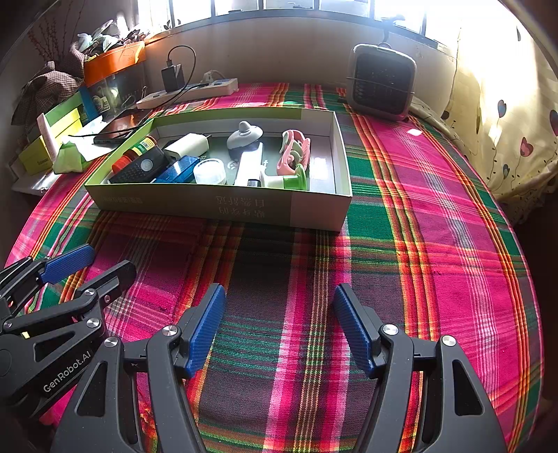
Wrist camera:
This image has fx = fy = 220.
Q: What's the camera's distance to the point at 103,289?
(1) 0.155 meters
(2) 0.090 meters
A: (2)
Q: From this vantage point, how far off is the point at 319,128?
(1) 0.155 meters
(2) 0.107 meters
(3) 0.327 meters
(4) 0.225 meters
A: (4)
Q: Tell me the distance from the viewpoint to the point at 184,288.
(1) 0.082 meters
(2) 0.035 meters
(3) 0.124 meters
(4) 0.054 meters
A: (3)
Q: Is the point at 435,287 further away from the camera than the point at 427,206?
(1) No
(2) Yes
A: (1)
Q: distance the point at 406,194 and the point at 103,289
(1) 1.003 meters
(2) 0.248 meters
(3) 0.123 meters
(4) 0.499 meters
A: (2)
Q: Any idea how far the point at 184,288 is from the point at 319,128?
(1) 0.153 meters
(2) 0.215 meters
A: (2)
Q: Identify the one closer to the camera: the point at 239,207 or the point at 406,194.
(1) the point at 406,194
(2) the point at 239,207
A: (2)
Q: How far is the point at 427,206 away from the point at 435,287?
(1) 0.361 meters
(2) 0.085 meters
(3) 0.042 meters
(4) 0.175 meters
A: (2)
